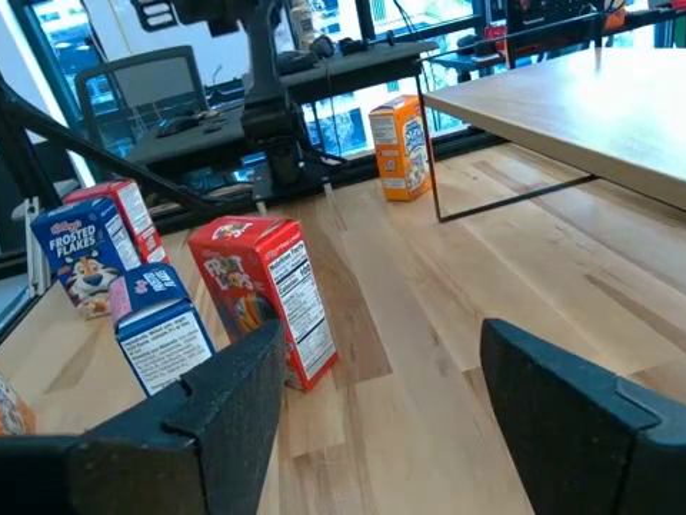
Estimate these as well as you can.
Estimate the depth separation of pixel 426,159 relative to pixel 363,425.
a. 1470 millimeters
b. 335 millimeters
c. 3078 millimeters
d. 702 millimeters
b.
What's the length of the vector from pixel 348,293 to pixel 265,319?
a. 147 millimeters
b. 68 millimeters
a.
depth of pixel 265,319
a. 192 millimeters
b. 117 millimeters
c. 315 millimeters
c.
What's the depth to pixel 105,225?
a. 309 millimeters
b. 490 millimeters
b.
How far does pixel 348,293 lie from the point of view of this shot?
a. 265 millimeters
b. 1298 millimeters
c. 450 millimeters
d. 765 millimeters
c.
